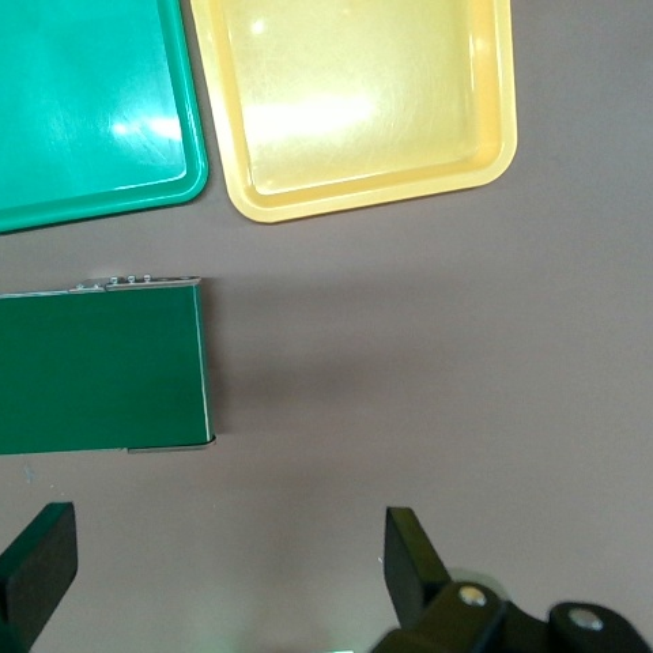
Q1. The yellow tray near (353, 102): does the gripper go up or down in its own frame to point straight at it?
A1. Move the gripper up.

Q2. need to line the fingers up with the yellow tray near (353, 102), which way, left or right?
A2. Right, no doubt.

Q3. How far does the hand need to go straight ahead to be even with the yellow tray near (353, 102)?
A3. About 35.0 centimetres, forward only.

